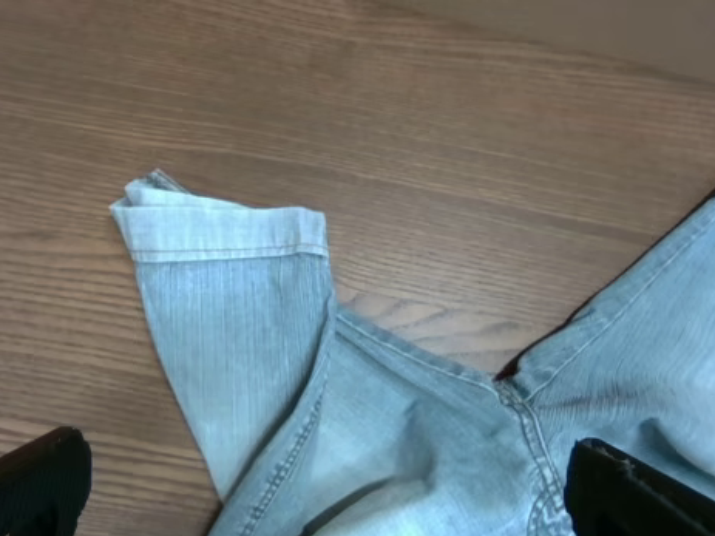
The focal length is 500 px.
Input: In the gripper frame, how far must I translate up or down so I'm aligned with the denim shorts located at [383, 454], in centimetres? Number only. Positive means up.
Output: -17.7
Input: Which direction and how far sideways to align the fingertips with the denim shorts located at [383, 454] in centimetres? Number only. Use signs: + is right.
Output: 3.4
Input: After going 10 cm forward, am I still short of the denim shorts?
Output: yep
